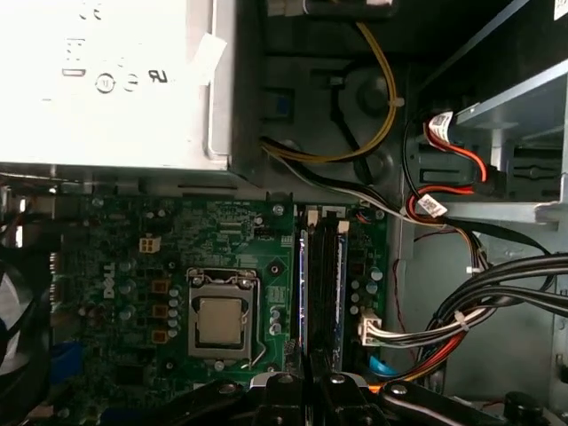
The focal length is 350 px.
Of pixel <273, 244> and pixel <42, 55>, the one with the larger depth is pixel <273, 244>.
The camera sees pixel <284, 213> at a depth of 25.5cm.
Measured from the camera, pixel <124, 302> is 25.7cm away.
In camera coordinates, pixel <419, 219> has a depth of 23.3cm.
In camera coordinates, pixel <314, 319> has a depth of 24.7cm.
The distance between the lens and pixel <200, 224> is 25.6cm.
